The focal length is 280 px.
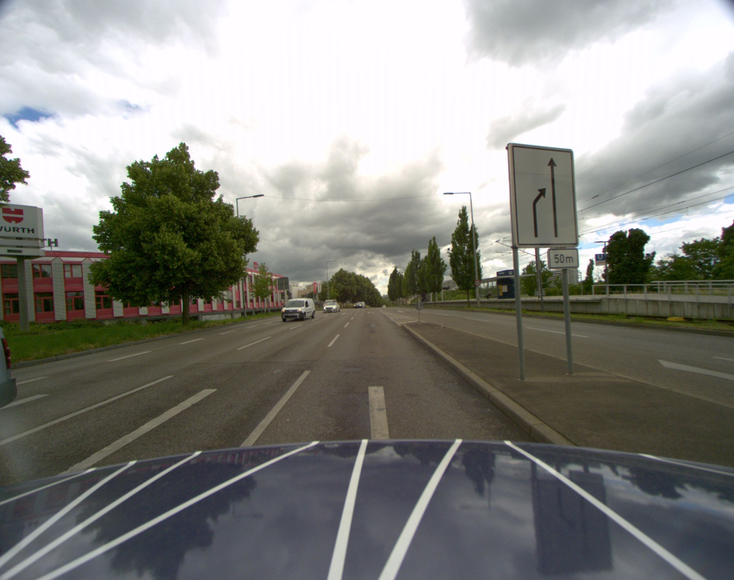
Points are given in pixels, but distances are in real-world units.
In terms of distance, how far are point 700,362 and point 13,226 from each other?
32.1m

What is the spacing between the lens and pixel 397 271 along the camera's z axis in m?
78.3

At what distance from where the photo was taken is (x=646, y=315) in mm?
16462

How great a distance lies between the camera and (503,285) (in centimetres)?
3519

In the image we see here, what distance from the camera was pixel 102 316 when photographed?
29.5 m

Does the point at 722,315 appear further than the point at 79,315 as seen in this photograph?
No

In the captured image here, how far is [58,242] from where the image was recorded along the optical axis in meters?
28.7

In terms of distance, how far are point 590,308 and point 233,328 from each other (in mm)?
25831

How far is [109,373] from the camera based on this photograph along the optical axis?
695 cm

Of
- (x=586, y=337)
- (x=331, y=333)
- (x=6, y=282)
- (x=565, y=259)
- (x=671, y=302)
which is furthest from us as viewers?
(x=6, y=282)

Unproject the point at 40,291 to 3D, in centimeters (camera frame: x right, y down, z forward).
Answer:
(-3205, 19, 2716)

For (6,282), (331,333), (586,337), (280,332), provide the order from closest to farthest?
1. (586,337)
2. (331,333)
3. (280,332)
4. (6,282)

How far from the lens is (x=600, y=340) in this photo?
345 inches

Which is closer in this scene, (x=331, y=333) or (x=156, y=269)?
(x=331, y=333)

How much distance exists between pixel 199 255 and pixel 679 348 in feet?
67.6

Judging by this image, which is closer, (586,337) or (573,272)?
(573,272)

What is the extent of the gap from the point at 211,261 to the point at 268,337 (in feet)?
24.5

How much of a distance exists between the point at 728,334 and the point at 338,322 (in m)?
16.7

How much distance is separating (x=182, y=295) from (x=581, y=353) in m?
22.3

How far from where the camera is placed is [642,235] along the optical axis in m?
41.8

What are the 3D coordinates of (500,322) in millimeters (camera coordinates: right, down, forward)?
(7072, 1769, 14634)

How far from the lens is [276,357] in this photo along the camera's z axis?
26.4 ft

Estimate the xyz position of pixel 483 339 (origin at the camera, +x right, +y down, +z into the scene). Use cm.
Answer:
(424, 179, 1004)
